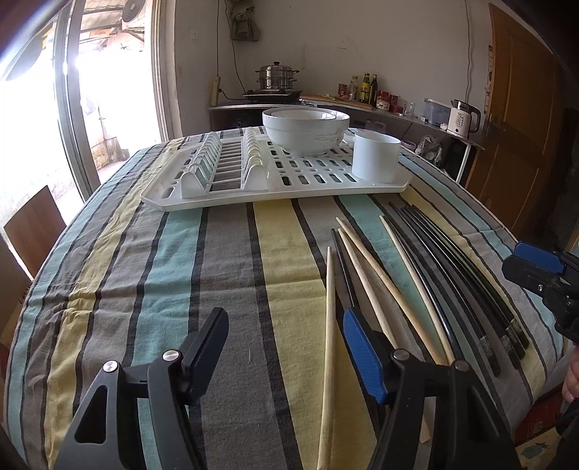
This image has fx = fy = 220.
line length the tablecloth seen at <181, 271> to pixel <419, 139> = 1.853 m
relative depth pixel <419, 139> wrt the tablecloth seen at <181, 271> = 1.164 m
camera depth of pixel <284, 64> = 1.289 m
pixel <269, 73> or pixel <394, 201> in front = pixel <394, 201>
range to pixel <229, 100> = 1.382 m
pixel <231, 425> depth estimate = 0.094 m
distance from camera to pixel <289, 84> = 1.214 m
dist pixel <284, 64> to pixel <231, 425> = 1.997 m
